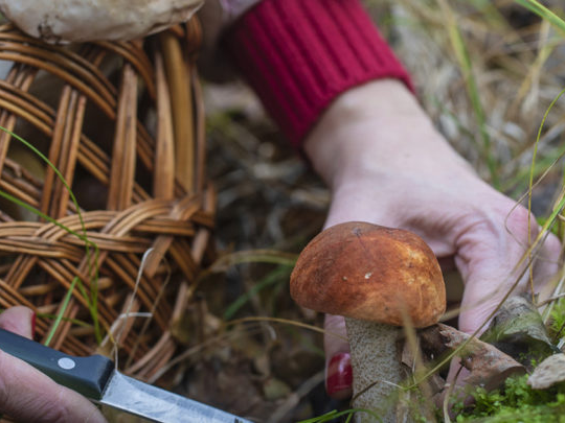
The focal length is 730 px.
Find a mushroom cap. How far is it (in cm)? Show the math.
Position in the image: (370, 276)
Edge pixels: (295, 263), (445, 287)
Size in pixels = √((445 - 295)² + (287 - 263)²) = 152 px
Actual size ≈ 5.7 cm
Distance = focal length × actual size / size in pixels = 730 × 5.7 / 152 = 27.4 cm
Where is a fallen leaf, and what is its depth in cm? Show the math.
Position in the image: (472, 355)
Edge pixels: (421, 330), (522, 373)
Size in pixels = √((522 - 421)² + (373 - 330)²) = 110 px
Actual size ≈ 4.3 cm
Distance = focal length × actual size / size in pixels = 730 × 4.3 / 110 = 28.5 cm
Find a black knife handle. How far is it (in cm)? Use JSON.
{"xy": [54, 361], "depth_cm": 31.0}
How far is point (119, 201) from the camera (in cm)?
37.8
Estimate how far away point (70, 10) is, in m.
0.33
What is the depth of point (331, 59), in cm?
46.3
